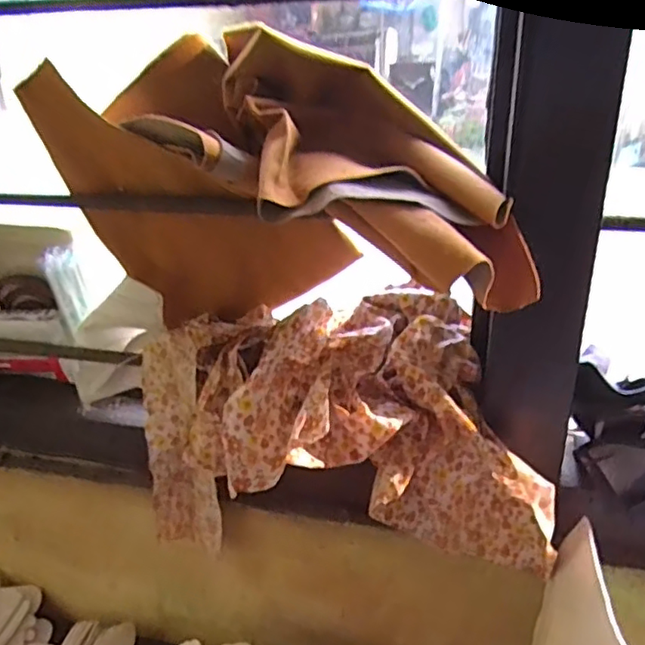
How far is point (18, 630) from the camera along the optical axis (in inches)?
23.12

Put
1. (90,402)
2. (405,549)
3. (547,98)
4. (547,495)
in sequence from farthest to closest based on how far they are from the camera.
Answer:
(90,402) > (405,549) > (547,495) > (547,98)

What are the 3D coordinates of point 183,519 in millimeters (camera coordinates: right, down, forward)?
(-122, 173, 527)

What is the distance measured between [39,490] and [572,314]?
0.507 m

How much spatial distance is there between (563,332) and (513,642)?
0.274 meters

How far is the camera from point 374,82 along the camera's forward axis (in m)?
0.416

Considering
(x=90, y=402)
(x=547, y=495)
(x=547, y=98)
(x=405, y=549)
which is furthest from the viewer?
(x=90, y=402)

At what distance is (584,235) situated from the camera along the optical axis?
0.376m

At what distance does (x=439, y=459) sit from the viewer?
0.451 meters

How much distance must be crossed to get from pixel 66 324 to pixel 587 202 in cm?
44.0

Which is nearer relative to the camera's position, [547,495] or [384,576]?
[547,495]

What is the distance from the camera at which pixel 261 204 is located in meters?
0.374

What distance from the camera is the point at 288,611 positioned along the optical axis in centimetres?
55.0

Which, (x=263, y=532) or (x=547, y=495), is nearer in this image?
(x=547, y=495)

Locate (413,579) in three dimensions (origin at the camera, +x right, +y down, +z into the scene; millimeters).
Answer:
(75, 213, 494)

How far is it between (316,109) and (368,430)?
22.6 centimetres

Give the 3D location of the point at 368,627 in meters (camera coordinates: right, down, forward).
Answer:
(0.040, 0.269, 0.528)

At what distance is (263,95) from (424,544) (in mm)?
364

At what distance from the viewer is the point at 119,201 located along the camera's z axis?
0.482m

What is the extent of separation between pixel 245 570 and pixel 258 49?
430 millimetres

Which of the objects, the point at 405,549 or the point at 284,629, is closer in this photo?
the point at 405,549

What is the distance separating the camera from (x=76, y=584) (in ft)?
1.972

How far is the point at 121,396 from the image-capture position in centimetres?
57.2
